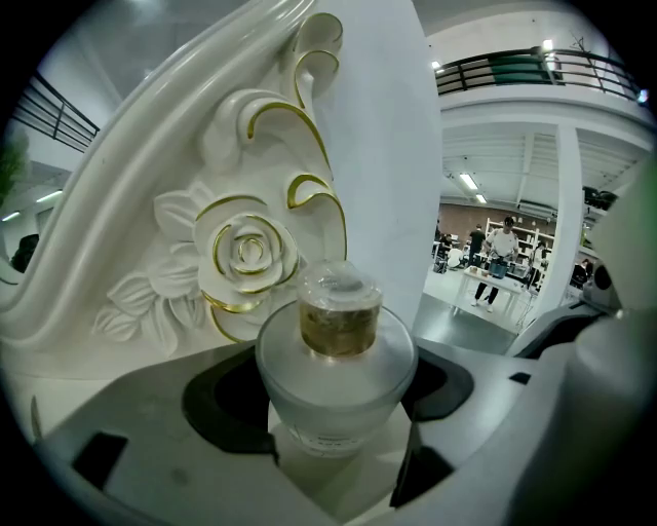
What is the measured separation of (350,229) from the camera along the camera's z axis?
0.652 ft

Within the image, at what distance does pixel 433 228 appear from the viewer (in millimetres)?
354

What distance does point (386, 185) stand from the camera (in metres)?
0.21

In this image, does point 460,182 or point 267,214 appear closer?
point 267,214

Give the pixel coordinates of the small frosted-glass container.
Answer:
[335, 362]

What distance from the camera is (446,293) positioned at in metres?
2.36

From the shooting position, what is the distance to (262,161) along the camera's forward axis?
3.38 inches

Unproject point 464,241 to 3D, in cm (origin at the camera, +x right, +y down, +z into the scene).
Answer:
(385.2, -60.9, 367.8)

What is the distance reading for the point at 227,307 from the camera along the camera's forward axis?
0.251 ft

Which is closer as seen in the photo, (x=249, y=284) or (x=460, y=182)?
(x=249, y=284)

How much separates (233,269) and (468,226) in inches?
213.45

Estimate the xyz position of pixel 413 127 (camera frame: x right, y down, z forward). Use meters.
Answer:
(0.153, -0.255, 0.217)

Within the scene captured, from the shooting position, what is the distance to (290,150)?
93 mm

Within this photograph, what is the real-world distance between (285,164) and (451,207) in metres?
5.42

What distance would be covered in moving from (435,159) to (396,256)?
266 millimetres

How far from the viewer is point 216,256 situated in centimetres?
6.6

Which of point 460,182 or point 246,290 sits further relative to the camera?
point 460,182

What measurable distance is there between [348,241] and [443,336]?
1.85 metres
